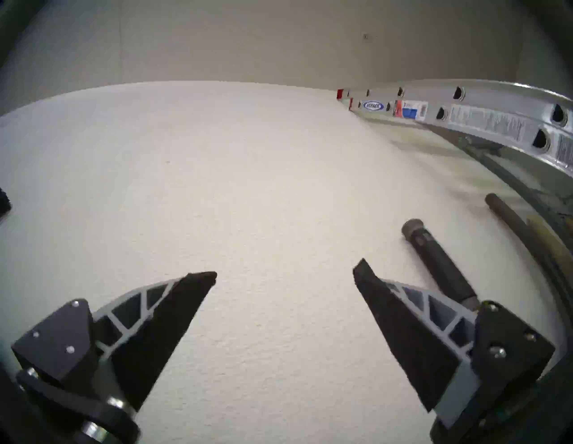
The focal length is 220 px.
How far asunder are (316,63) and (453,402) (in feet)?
6.691

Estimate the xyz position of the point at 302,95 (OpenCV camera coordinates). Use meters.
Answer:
(0.127, -0.810, 1.396)

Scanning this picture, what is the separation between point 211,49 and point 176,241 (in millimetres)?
1844

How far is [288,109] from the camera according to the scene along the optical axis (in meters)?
1.026

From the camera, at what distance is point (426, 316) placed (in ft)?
0.214

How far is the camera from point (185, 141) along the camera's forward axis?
610mm

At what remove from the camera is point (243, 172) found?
496 mm

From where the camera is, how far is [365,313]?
0.830 ft

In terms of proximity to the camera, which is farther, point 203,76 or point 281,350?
point 203,76

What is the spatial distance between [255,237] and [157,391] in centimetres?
22.6

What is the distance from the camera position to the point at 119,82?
1.589 meters

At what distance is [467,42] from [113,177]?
2.660m

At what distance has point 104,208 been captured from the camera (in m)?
0.352

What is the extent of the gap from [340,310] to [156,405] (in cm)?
21.3

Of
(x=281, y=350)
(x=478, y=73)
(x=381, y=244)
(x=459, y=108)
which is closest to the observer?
(x=281, y=350)

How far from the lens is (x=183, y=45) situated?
4.855ft

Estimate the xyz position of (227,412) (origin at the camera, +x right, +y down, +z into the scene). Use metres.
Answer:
(-0.049, 0.170, 0.163)

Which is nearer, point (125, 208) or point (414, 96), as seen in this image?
point (125, 208)

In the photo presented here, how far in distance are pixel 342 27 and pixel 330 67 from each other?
0.320 m

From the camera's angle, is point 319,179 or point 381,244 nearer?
point 381,244

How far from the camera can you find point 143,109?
2.917 feet

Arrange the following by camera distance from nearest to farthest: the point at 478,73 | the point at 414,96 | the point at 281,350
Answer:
the point at 281,350 → the point at 414,96 → the point at 478,73

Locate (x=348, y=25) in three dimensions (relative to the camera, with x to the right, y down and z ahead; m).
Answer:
(0.501, -1.473, 1.435)
